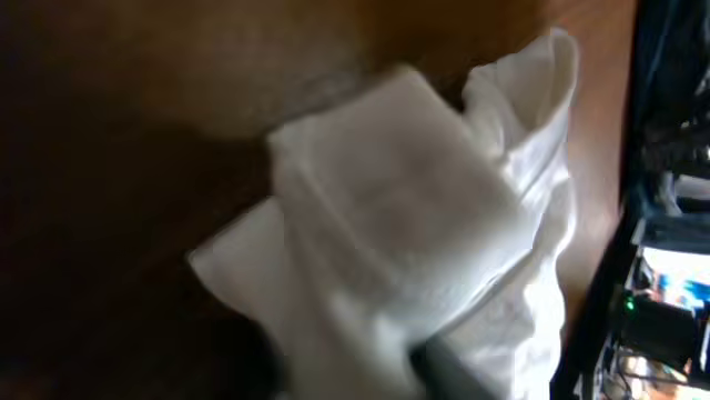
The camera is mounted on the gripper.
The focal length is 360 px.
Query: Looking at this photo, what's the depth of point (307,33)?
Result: Roughly 9.1 cm.
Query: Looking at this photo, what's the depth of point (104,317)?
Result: Roughly 7.0 cm.
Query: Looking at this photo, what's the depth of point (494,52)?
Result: Roughly 15.5 cm.
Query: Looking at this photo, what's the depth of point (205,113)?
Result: Roughly 7.7 cm.
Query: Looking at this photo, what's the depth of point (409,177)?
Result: Roughly 9.4 cm.
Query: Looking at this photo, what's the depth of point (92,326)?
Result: Roughly 6.9 cm.
